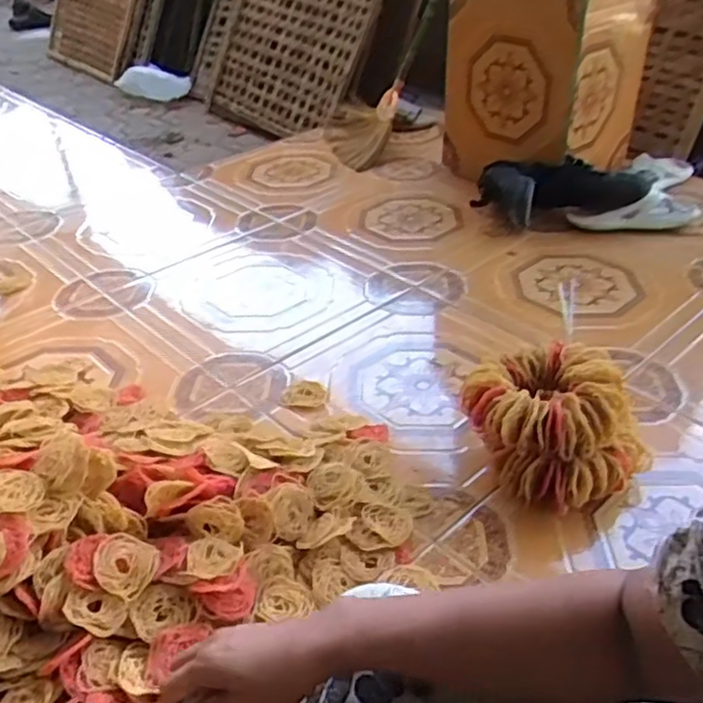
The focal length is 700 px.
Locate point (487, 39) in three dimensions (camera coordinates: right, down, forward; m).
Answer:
(0.289, -0.665, 1.502)

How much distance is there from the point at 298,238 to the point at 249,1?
1278mm

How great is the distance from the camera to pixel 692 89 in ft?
5.322

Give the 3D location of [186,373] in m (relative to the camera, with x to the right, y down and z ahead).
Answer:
(-0.254, 0.034, 1.082)

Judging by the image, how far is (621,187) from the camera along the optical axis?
1353 mm

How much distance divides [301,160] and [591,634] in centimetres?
150.8

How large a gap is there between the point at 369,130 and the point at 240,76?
2.349 ft

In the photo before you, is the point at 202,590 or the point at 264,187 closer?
the point at 202,590

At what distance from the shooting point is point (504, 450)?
82.1cm

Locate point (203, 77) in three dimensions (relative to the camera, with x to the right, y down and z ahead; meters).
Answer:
(-0.508, -0.941, 2.421)

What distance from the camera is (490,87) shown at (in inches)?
60.51

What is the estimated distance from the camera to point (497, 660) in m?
0.474

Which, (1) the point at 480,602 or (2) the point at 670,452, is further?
(2) the point at 670,452

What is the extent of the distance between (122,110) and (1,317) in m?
1.583

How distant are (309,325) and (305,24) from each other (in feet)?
4.354

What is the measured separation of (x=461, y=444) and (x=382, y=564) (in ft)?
0.743

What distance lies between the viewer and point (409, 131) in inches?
75.91

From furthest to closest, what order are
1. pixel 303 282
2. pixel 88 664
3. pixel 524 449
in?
pixel 303 282, pixel 524 449, pixel 88 664

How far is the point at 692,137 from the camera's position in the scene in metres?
1.689

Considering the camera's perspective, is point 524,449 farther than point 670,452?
No

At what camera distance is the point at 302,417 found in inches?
38.45

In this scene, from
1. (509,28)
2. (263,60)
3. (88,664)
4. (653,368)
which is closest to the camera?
(88,664)

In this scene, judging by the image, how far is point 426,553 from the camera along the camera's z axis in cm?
78.1
